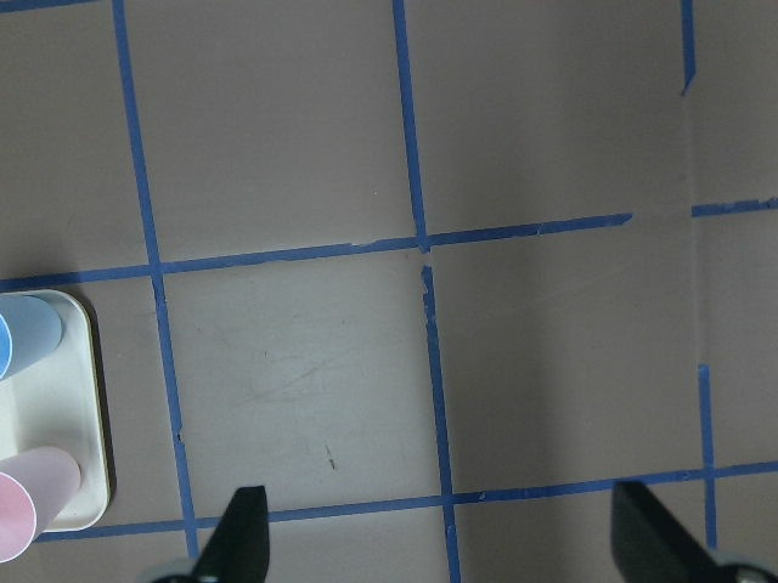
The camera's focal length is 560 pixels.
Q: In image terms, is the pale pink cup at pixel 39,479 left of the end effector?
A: yes
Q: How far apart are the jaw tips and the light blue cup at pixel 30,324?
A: 426 mm
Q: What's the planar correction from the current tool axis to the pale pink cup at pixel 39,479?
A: left: 301 mm, down: 126 mm
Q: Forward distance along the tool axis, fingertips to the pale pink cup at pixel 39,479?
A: 281 mm
